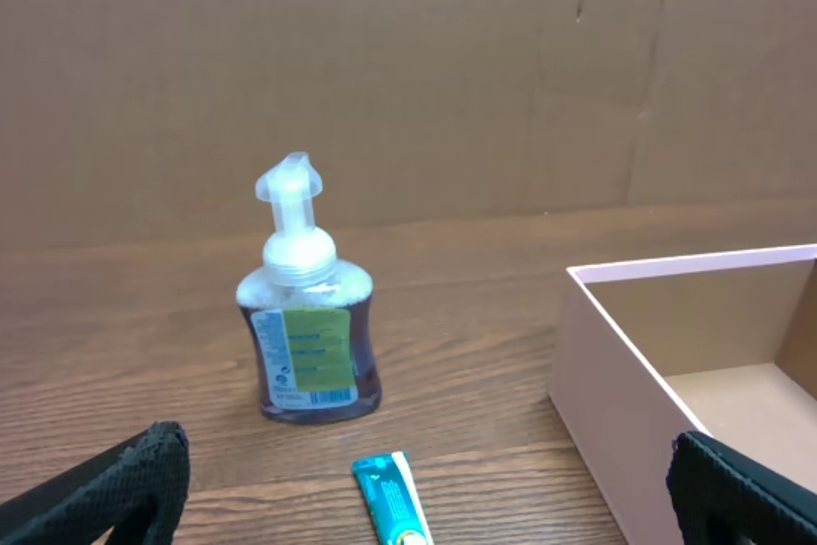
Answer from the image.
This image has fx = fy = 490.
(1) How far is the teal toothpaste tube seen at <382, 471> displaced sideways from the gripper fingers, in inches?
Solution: I'd say 1.2 inches to the left.
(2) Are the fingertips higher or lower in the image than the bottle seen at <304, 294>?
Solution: In the image, the fingertips appear lower than the bottle seen at <304, 294>.
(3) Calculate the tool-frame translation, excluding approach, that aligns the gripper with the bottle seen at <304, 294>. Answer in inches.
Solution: Shift 2.9 inches to the left and 2.4 inches down.
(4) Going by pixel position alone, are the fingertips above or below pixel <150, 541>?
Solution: In the camera image, the fingertips are above pixel <150, 541>.
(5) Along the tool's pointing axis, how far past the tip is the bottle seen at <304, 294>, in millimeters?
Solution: 175 millimeters from the fingertips.
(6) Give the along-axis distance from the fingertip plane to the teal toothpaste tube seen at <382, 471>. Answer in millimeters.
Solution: Looks like 136 millimeters.
